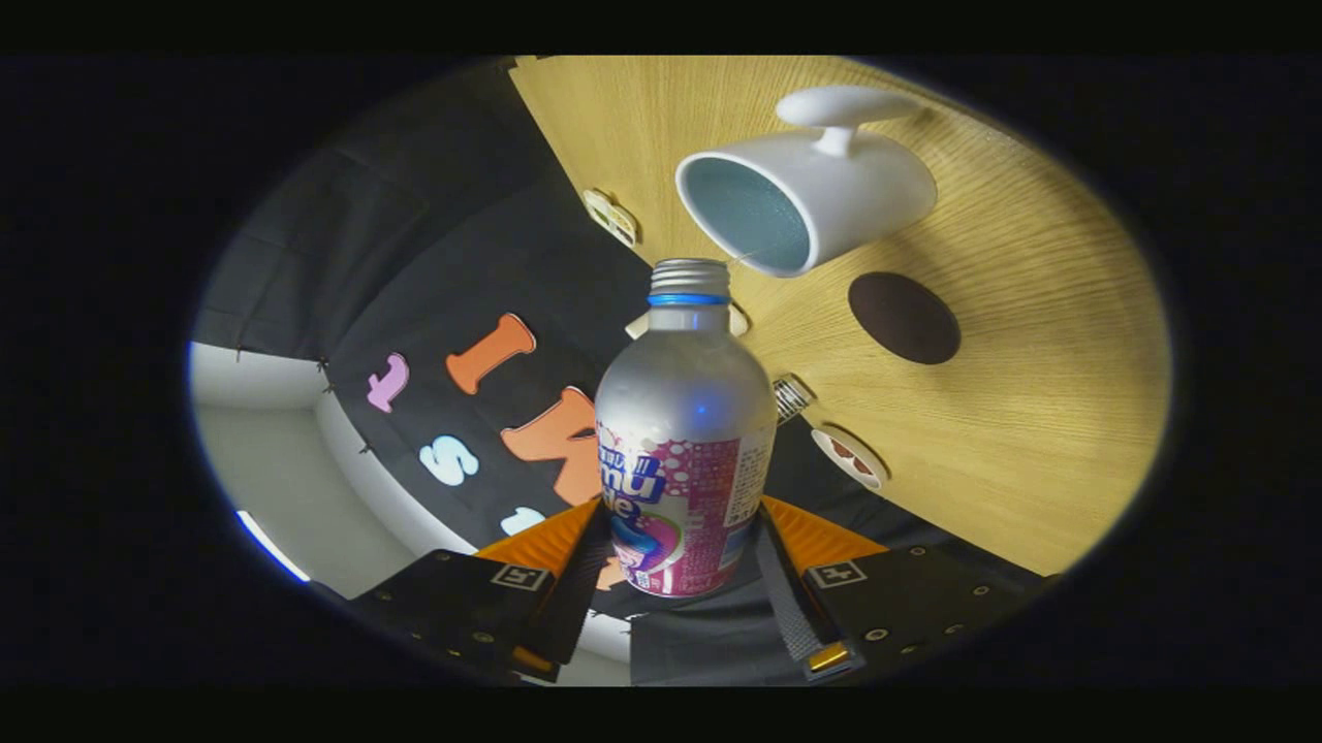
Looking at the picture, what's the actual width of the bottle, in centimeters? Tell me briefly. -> Somewhere near 5.7 cm.
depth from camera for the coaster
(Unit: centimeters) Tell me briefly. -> Depth: 17.1 cm.
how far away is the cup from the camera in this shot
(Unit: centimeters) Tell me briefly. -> Looks like 7.0 cm.
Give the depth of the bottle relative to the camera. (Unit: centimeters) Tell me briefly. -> 9.3 cm from the camera.
